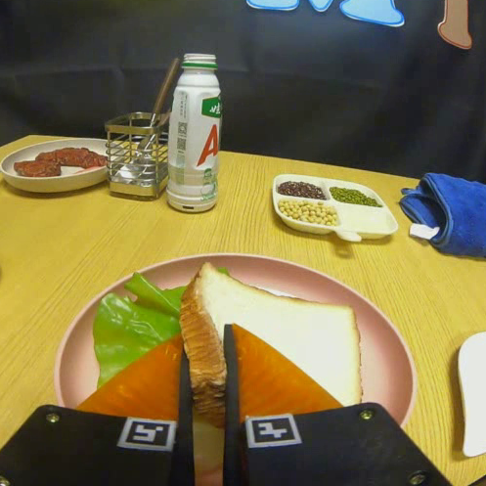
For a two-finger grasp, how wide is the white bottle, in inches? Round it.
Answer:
2
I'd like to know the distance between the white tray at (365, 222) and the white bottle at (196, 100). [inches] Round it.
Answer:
10
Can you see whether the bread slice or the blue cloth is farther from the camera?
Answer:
blue cloth
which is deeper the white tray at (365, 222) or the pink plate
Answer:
white tray
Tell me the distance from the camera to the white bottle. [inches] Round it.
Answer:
13
